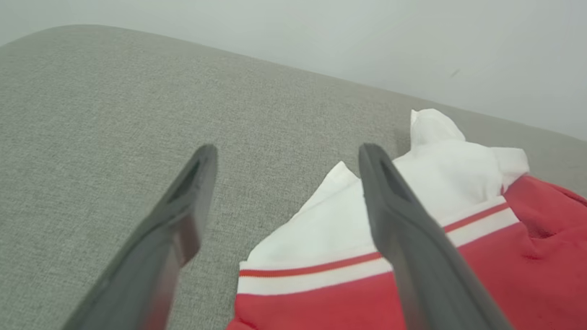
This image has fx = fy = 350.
Prompt: Which is the more faraway one, the garment at (533, 285) or the surface at (458, 3)?
Response: surface at (458, 3)

Prompt: What's the camera's distance to the surface at (421, 27)? (in cm) Digits only.
Response: 56.2

Prompt: Depth estimate for the surface at (541, 23), please. (in cm) Digits only.
Response: 54.5

Prompt: Which lies at the greater depth: the surface at (439, 154) or the surface at (491, 113)?
Response: surface at (491, 113)

